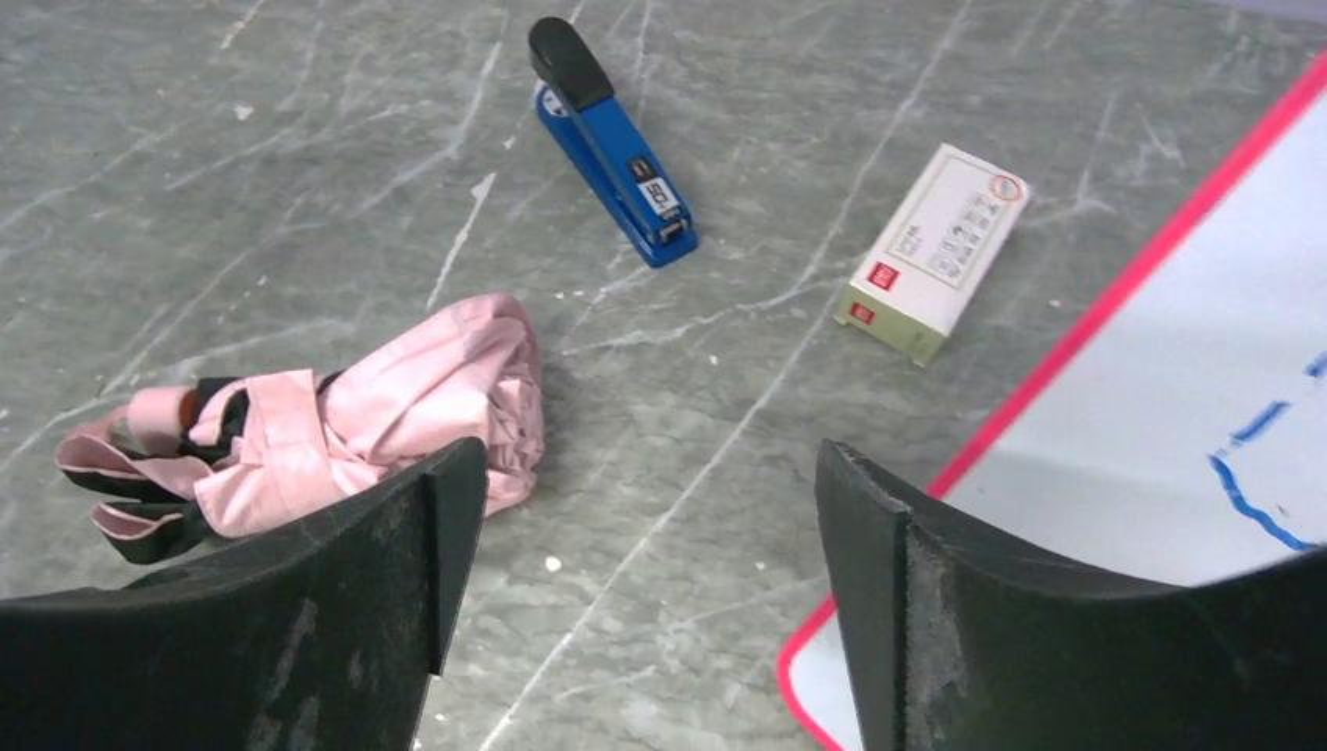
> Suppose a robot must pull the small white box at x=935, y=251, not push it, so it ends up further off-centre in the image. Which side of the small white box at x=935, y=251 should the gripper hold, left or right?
right
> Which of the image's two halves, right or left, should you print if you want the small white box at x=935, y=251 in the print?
right
